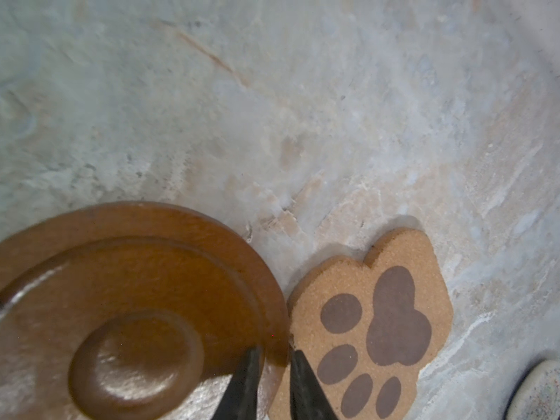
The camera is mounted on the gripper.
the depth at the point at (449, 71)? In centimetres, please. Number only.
13.4
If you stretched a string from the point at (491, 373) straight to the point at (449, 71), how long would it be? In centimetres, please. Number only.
22.8
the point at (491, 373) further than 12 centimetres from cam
Yes.
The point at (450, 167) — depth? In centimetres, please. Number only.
14.4
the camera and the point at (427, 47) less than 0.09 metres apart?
No.
